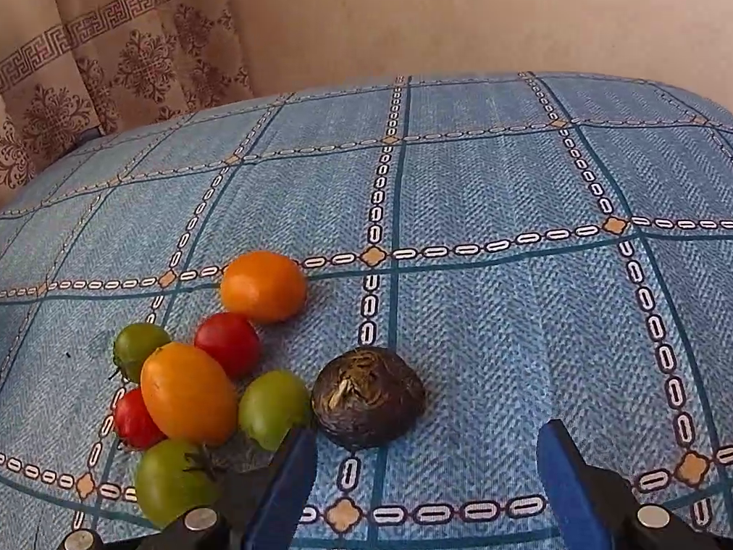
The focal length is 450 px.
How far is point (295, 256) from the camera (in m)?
0.232
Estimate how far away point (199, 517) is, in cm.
7.1
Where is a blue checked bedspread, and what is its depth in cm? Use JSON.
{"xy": [589, 251], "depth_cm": 21.0}
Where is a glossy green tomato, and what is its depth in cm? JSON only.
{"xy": [139, 338], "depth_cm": 17.4}
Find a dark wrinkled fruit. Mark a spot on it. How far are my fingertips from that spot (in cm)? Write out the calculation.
Where the fingertips would meet: at (430, 438), depth: about 12.9 cm
Dark wrinkled fruit: at (368, 398), depth: about 15.0 cm
Forward = object depth - fingertip depth = 15.0 - 12.9 = 2.1 cm
Right of the fingertips: about -2.1 cm
Down from the fingertips: about -0.8 cm
Distance = sqrt(forward^2 + right^2 + down^2) = sqrt(2.1^2 + (-2.1)^2 + (-0.8)^2) = 3.1 cm
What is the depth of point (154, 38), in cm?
53.7
